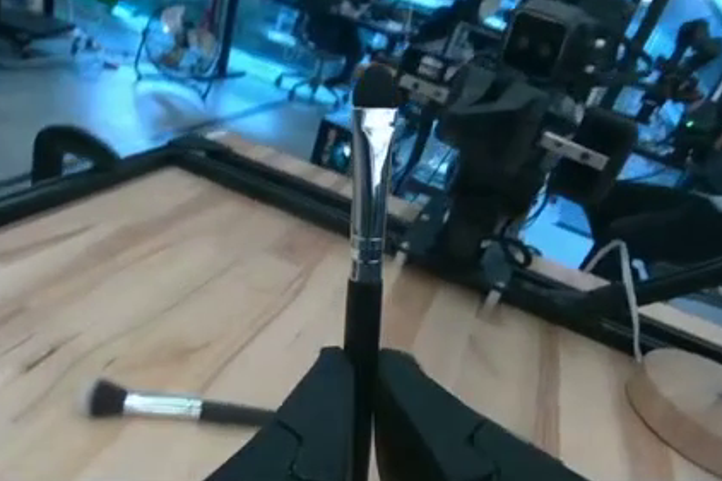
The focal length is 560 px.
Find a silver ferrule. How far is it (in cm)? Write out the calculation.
Location: (368, 259)
Edge pixels: (369, 281), (373, 109)
Apparent size = √((373 - 369)² + (281 - 109)²) = 172 px
Real size ≈ 3.0 cm
Depth = focal length · real size / apparent size = 560 · 3.0 / 172 = 9.8 cm
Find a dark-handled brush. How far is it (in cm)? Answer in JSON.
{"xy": [110, 401], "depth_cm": 34.2}
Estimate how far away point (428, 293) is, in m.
0.59
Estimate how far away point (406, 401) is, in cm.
8.1
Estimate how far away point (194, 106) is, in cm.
379.3
